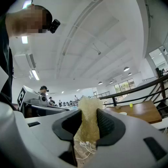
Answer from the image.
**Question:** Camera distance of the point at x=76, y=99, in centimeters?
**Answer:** It's 512.8 centimeters away.

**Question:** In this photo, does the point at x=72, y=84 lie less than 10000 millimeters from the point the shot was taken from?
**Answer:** Yep

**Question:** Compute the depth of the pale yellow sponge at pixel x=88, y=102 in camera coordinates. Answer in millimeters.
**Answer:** Its depth is about 100 millimeters.

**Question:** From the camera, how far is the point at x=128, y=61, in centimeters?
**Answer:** That's 371.7 centimeters.

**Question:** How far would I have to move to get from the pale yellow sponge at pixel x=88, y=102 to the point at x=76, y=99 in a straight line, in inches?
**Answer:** They're about 210.0 inches apart.

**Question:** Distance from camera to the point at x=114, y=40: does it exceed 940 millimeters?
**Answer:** Yep

